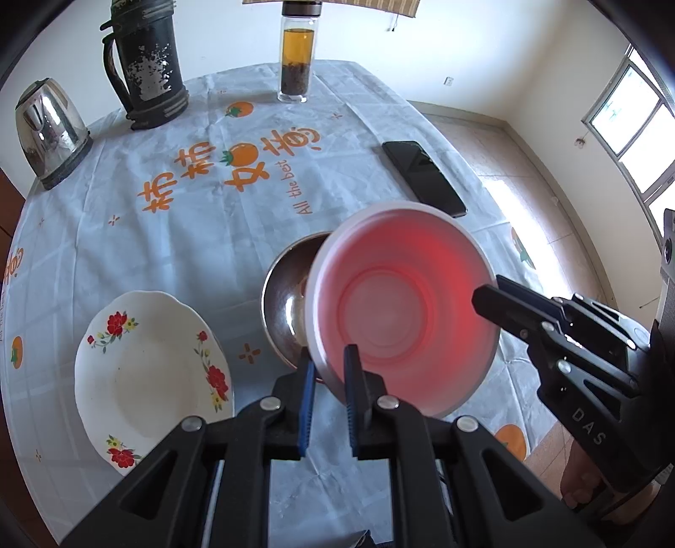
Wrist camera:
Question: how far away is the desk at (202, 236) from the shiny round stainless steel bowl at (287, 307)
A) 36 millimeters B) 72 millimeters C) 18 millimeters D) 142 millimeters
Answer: D)

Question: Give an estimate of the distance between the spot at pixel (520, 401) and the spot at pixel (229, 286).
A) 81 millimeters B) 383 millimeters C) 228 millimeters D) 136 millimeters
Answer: B)

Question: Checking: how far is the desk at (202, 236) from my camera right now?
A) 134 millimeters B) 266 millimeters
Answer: B)

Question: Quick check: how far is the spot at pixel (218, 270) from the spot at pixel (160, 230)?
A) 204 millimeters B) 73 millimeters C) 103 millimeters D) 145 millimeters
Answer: C)

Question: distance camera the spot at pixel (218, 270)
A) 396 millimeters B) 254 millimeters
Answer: B)

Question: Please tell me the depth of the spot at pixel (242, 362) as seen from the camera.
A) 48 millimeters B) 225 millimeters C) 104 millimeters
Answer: B)

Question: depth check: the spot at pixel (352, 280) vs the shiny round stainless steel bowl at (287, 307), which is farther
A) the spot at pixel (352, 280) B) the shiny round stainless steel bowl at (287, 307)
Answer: B)

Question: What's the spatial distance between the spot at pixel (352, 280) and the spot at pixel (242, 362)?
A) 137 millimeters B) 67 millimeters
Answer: A)

